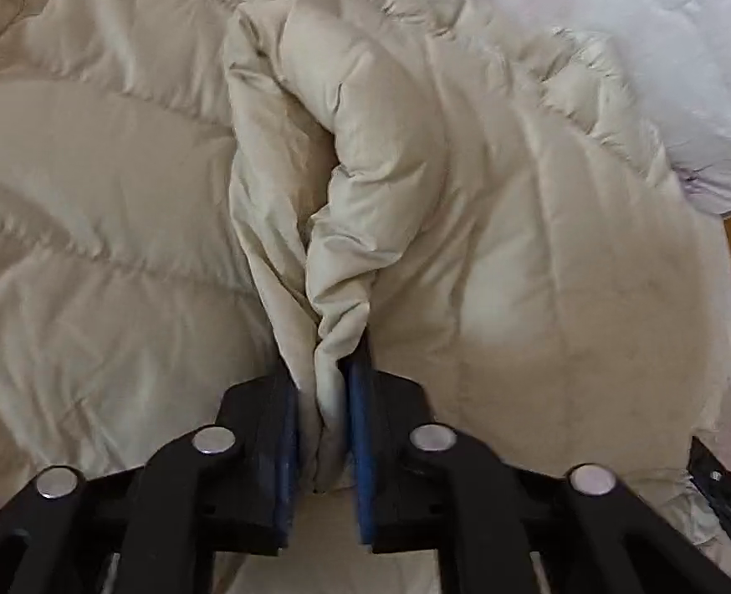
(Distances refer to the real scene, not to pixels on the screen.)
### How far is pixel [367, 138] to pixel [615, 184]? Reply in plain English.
A straight line from pixel [367, 138] to pixel [615, 184] would be 22.2 centimetres long.

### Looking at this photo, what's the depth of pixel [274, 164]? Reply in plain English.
Seen from the camera, pixel [274, 164] lies at a depth of 11.8 centimetres.

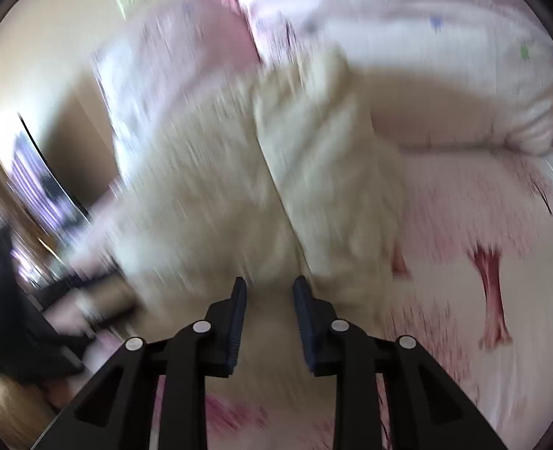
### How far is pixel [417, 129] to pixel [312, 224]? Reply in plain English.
A straight line from pixel [417, 129] to pixel [312, 224] would be 24.4 centimetres long.

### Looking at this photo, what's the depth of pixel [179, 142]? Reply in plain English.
Seen from the camera, pixel [179, 142] lies at a depth of 17.7 centimetres.

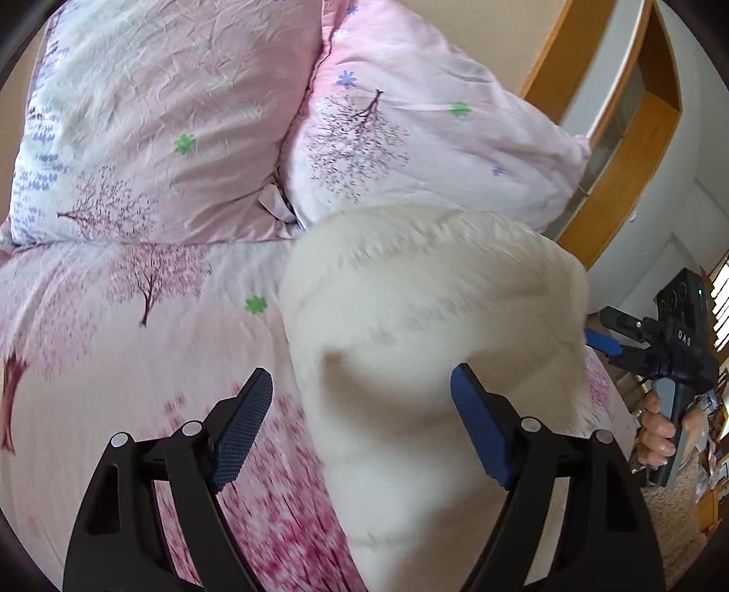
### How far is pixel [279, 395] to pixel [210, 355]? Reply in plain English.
A straight line from pixel [279, 395] to pixel [210, 355] would be 6.1 centimetres long.

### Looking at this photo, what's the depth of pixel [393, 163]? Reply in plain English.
Seen from the camera, pixel [393, 163] lies at a depth of 30.5 centimetres.

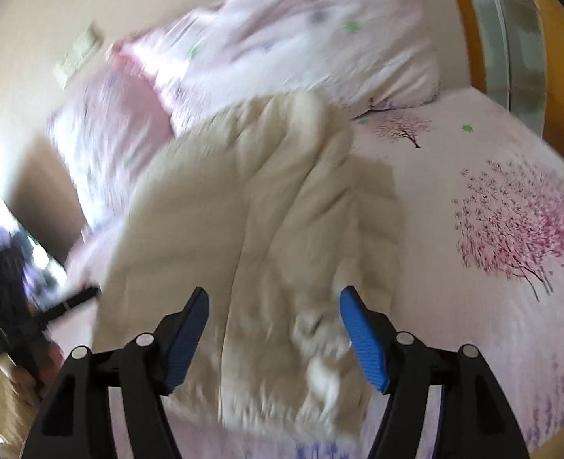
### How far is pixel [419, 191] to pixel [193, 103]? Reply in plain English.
A straight line from pixel [419, 191] to pixel [193, 103] would be 43.0 centimetres long.

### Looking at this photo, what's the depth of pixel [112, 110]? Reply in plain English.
Seen from the camera, pixel [112, 110] lies at a depth of 41.2 centimetres.

